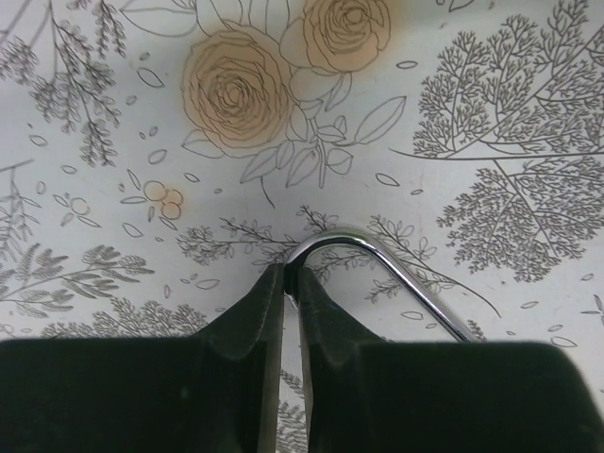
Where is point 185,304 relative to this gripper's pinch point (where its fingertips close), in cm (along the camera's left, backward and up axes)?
(4.8, -1.9, -1.6)

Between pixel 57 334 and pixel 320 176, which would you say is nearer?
pixel 320 176

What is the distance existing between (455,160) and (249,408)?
0.102 meters

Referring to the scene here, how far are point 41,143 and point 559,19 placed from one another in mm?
181

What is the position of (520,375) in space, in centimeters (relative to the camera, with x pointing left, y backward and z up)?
(-1.9, -3.2, -1.3)

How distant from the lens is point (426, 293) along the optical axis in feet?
0.480

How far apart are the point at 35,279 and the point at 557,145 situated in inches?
8.80

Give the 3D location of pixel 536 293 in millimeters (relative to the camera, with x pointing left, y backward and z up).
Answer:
(-92, -139, -24)

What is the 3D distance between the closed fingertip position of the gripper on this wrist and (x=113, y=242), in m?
0.079

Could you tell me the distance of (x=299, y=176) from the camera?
0.439 feet

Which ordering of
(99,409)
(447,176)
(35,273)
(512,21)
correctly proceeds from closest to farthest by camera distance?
(99,409), (512,21), (447,176), (35,273)

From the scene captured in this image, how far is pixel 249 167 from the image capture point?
13.5cm

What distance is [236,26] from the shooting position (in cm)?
11.6

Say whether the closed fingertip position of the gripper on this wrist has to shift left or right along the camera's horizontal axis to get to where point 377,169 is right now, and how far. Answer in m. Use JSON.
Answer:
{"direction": "right", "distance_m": 0.030}

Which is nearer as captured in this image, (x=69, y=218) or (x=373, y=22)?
(x=373, y=22)

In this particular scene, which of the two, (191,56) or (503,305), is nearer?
(191,56)

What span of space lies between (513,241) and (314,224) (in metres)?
0.072

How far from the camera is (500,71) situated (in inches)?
4.32

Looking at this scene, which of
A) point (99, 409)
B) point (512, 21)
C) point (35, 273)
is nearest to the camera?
point (99, 409)

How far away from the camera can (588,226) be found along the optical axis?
12.5cm

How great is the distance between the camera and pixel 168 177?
14.2cm

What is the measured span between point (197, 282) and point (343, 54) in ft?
0.353

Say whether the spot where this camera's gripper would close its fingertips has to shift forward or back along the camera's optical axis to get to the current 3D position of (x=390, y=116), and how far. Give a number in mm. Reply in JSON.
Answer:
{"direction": "back", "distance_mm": 29}

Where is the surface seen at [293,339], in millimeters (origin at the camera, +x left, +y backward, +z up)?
(1, -167, -49)

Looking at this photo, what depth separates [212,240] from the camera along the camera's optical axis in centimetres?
15.1

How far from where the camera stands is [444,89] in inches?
4.50
